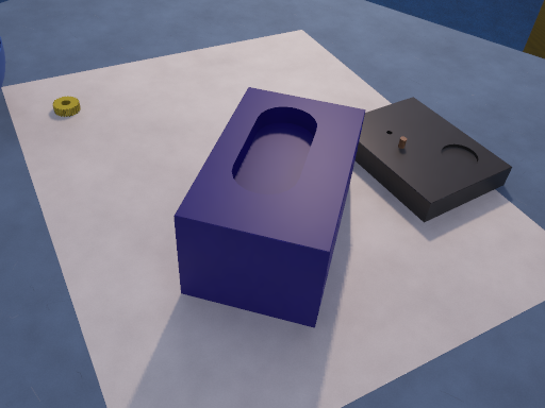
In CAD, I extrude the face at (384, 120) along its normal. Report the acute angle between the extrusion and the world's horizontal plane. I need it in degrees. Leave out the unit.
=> 90
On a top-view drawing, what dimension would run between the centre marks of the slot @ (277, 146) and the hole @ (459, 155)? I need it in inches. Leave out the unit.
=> 7
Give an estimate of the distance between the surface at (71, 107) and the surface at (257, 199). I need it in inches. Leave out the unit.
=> 11
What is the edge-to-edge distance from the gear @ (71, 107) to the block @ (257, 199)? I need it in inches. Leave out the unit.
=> 7
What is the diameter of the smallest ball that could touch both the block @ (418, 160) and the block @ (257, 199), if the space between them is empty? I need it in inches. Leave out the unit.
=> 1
